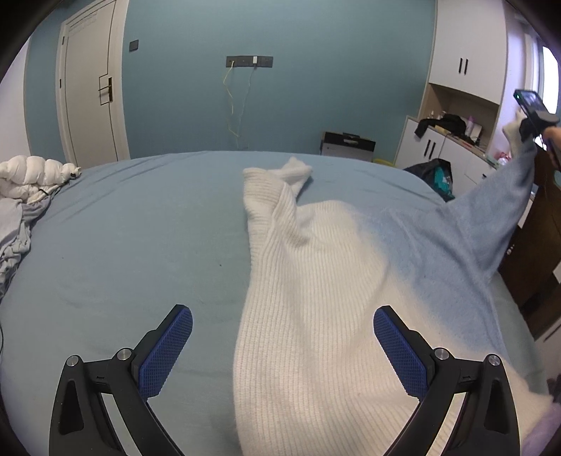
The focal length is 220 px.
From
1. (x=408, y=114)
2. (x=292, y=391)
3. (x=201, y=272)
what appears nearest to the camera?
(x=292, y=391)

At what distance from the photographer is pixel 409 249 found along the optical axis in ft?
1.440

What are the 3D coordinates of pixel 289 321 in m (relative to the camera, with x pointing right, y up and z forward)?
(0.012, -0.125, 0.274)

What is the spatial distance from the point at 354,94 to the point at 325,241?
1669 mm

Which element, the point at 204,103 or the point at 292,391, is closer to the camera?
the point at 292,391

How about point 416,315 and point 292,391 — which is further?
point 416,315

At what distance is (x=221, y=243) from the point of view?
44.0 cm

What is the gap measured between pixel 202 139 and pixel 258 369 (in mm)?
1814

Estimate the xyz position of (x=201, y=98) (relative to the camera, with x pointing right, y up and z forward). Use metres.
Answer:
(-0.626, 1.040, 1.439)

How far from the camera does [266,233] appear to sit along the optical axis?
38.3cm

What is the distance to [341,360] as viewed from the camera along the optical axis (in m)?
0.243

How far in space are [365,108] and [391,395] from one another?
6.482 feet

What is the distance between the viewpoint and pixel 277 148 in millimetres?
1775

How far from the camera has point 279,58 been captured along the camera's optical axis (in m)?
1.303

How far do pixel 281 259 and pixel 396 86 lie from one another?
2.015 metres

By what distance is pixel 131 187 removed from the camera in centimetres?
59.3

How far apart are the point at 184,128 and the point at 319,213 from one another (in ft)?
5.269

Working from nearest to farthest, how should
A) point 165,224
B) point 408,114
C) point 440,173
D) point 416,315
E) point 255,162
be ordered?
point 416,315 < point 165,224 < point 255,162 < point 440,173 < point 408,114

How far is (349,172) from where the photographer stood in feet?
2.654

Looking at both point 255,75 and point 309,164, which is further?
point 255,75

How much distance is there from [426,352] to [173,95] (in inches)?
77.49

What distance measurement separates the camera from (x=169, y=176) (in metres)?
0.660

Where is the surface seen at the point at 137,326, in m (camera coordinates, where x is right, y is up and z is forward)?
(-0.231, -0.152, 0.269)
